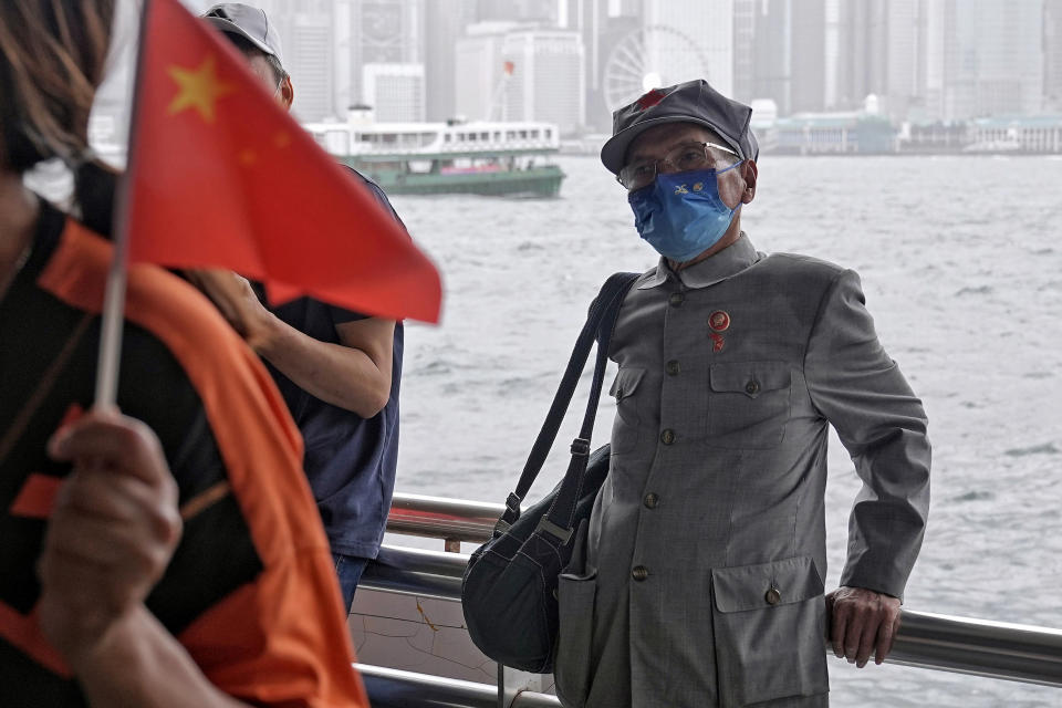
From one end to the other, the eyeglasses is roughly 15 centimetres.
